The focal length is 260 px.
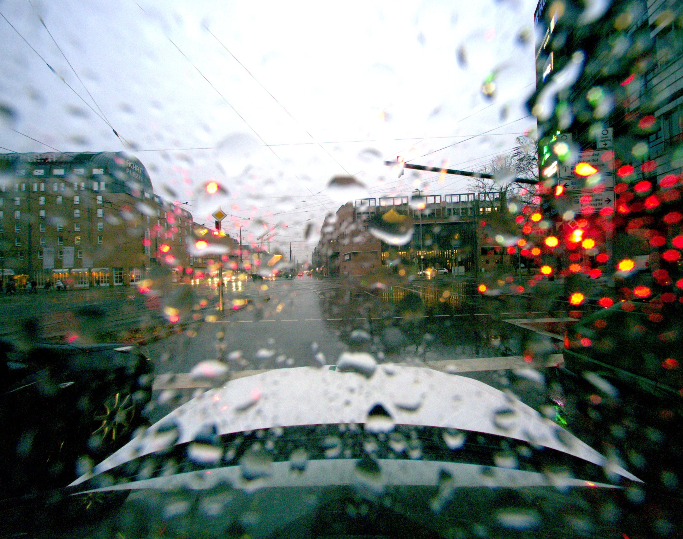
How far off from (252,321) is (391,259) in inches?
2069

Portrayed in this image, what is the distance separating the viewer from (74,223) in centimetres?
5253

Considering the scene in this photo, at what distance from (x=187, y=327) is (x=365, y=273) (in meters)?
59.1

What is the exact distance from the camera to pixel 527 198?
43.1 feet

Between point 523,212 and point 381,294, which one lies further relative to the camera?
point 381,294

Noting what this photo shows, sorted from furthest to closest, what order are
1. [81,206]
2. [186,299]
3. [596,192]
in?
[81,206] → [186,299] → [596,192]

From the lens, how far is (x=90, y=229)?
5246 cm

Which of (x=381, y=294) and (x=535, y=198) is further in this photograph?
(x=381, y=294)

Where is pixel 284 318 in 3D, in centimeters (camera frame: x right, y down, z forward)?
(-198, 159, 818)

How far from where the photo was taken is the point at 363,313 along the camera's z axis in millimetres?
8937

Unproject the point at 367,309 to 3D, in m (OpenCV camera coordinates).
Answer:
(0.82, 1.59, 9.90)

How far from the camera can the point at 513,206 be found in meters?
13.3

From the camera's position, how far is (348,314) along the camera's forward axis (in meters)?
8.65

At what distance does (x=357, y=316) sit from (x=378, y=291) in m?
58.6

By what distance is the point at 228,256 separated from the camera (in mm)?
10872

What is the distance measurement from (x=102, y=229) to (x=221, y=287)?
1022 inches

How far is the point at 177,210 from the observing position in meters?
9.93

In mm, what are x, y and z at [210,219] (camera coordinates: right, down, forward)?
(-5548, -1957, 10447)

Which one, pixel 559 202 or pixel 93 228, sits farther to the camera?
pixel 93 228

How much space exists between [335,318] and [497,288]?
15623 millimetres

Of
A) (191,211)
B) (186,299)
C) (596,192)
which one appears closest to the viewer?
(191,211)

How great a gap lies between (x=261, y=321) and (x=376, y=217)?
6220cm

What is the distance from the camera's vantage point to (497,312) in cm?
861
